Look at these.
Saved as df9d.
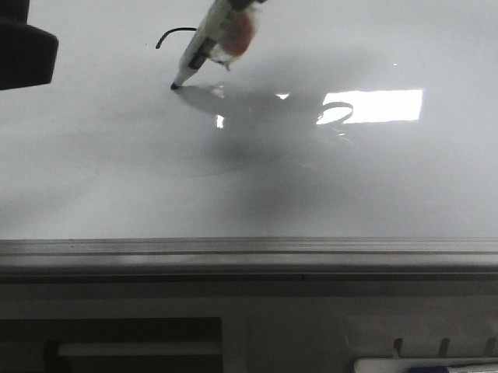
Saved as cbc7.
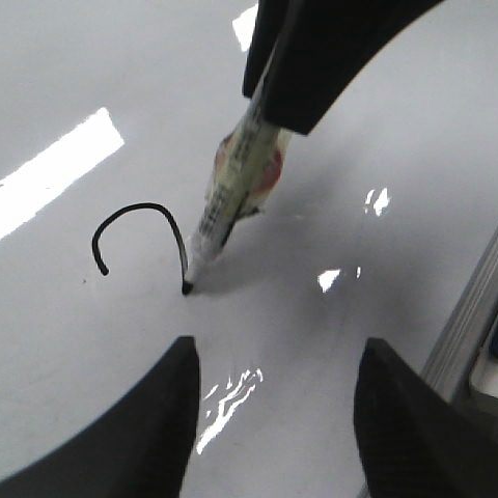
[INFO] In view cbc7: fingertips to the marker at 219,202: 10.6 centimetres
